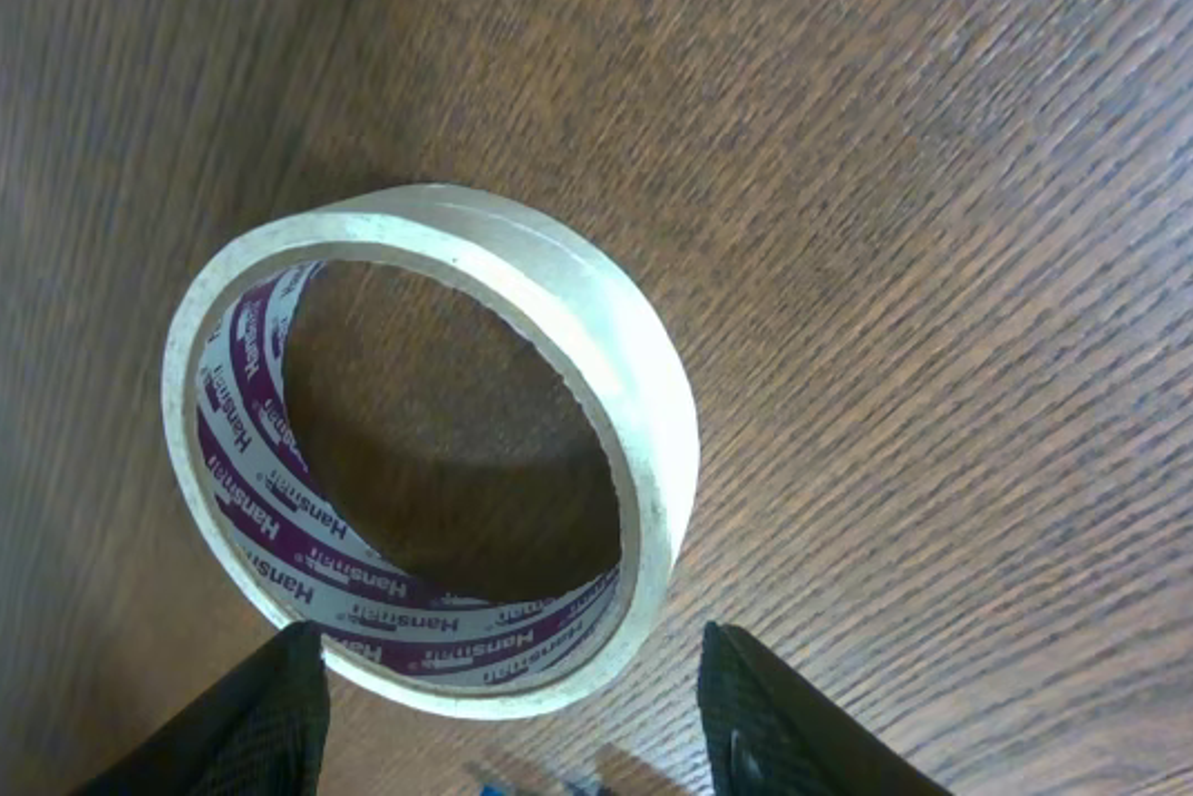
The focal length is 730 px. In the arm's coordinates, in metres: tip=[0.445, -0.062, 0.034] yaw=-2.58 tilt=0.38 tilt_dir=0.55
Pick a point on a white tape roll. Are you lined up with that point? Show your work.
White tape roll: at (467, 658)
Spot straight below the gripper: (602, 501)
Offset right in the image: about -0.019 m
Offset up in the image: about -0.028 m
Image right, in the arm's axes = (cos(yaw), sin(yaw)) = (cos(-2.58), sin(-2.58)) = (-0.846, -0.533)
Image up, in the arm's axes = (-sin(yaw), cos(yaw)) = (0.533, -0.846)
Move = offset right * image right + offset up * image up = -0.019 * (-0.846, -0.533) + (-0.028) * (0.533, -0.846) = (0.001, 0.034) m
Goal = tip + move = (0.445, -0.062) + (0.001, 0.034) = (0.446, -0.028) m
Length of the move = sqrt(0.001^2 + 0.034^2) = 0.034 m
Lined up (within 0.02 m)? 0.034 >= 0.02, so no
